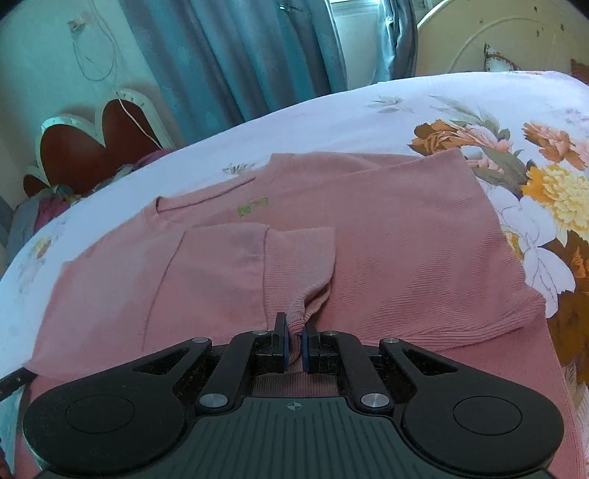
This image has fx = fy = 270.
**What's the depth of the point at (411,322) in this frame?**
13.8 cm.

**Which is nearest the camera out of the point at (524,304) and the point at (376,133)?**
The point at (524,304).

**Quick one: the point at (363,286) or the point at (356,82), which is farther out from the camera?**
The point at (356,82).

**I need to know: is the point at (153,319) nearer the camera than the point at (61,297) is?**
Yes.

